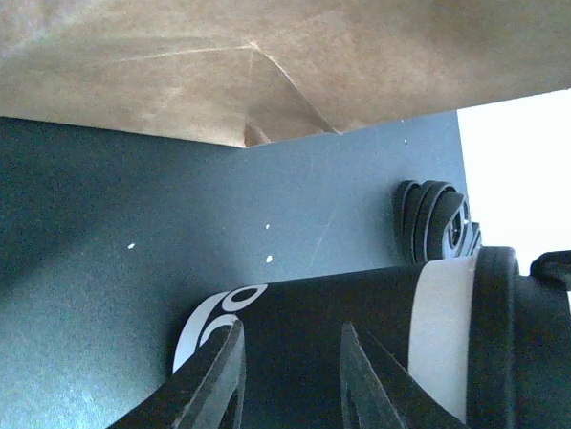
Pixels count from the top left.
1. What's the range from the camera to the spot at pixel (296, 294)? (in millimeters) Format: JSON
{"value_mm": 124}
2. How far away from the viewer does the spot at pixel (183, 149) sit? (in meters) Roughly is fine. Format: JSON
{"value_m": 0.16}
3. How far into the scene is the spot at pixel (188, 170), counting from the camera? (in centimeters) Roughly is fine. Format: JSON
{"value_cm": 16}
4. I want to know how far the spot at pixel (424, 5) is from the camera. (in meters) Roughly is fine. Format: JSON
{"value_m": 0.09}
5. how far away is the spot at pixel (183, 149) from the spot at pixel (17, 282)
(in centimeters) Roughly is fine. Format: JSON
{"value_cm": 8}
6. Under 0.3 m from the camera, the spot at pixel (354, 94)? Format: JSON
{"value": true}
